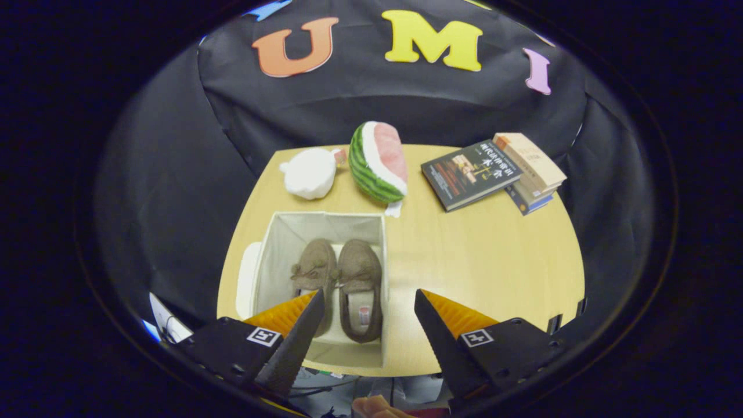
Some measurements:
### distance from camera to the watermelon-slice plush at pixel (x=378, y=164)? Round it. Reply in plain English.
That's 41 centimeters.

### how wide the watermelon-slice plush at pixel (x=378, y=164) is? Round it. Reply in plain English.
My estimate is 13 centimeters.

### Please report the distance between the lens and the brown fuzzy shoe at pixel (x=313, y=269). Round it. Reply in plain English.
It's about 31 centimeters away.

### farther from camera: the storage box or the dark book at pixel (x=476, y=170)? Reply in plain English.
My answer is the dark book.

